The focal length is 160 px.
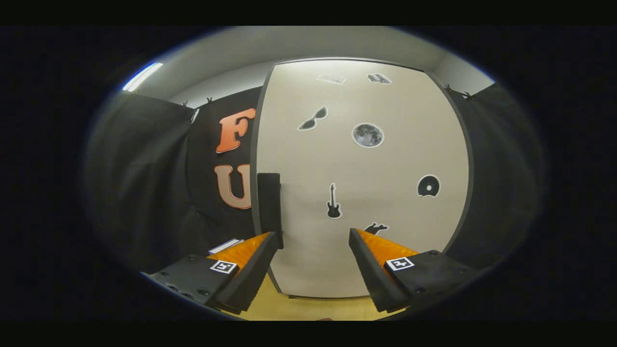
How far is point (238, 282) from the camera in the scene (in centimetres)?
6.1

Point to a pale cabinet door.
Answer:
(385, 164)

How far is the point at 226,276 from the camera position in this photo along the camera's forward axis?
0.06 metres

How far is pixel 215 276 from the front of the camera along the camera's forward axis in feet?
0.19

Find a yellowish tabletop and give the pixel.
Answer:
[308,308]
